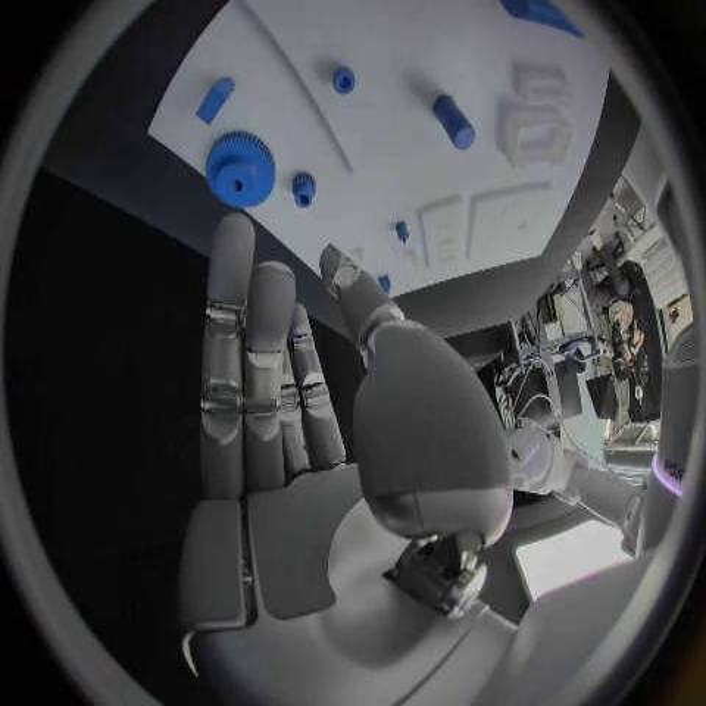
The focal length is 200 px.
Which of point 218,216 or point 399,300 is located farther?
point 399,300

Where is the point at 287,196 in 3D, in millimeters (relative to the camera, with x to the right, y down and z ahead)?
(-58, -121, 165)

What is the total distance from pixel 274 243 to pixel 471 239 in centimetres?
26.2

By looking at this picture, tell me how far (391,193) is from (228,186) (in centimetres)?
15.1

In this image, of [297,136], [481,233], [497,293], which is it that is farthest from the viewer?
[497,293]

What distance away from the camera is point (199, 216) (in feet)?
0.537

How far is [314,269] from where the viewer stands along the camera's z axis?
0.279 meters

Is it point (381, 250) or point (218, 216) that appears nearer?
point (218, 216)

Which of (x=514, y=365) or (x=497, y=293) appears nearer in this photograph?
(x=497, y=293)

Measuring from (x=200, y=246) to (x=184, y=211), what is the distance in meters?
0.052

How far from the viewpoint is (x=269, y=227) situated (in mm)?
196

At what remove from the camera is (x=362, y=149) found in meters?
0.130

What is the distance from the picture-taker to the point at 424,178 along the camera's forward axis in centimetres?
15.5

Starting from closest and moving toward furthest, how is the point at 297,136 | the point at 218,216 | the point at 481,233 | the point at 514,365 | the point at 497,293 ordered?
the point at 297,136 < the point at 218,216 < the point at 481,233 < the point at 497,293 < the point at 514,365

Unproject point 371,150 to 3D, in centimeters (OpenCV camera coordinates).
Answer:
(2.0, -13.3, 13.1)

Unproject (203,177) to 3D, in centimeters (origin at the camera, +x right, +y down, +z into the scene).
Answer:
(-13.4, -13.2, 12.9)

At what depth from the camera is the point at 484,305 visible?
1.442 feet

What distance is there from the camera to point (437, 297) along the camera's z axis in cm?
39.8

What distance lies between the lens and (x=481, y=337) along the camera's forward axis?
1.212 m

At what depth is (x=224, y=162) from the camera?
0.110 metres

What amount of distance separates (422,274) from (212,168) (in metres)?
0.306

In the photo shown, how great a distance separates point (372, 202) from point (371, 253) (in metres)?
0.077

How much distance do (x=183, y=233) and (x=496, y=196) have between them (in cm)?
36.7
